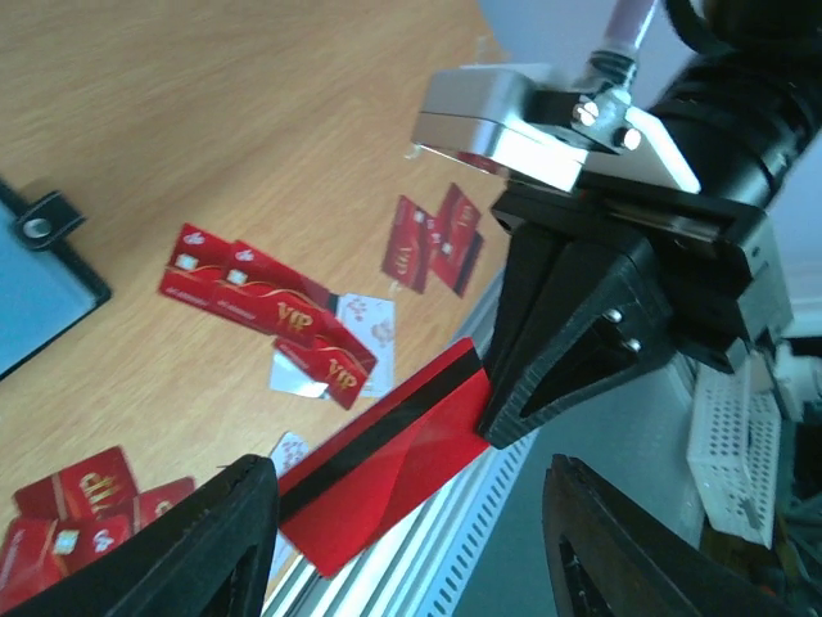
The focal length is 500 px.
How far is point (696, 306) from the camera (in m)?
0.17
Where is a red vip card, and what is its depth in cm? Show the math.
Location: (98, 482)
Endpoints: (65, 469), (87, 517)
Apparent size = √((87 − 65)² + (517 − 469)²) = 53 px
Actual size ≈ 3.0 cm
Distance = focal length × actual size ÷ apparent size = 500 × 3.0 ÷ 53 = 28.3 cm
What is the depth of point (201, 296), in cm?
34.0
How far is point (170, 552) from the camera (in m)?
0.06
